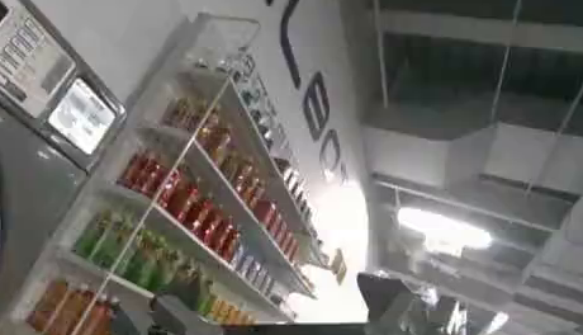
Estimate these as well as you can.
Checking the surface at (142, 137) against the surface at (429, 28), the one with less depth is the surface at (142, 137).
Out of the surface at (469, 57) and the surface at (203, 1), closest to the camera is the surface at (203, 1).
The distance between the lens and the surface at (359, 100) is 4.80 m.
